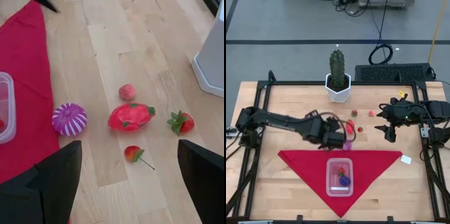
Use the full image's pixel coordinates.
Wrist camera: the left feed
end effector to the pink ball @ (x=127, y=92) axial ... 0.25 m.
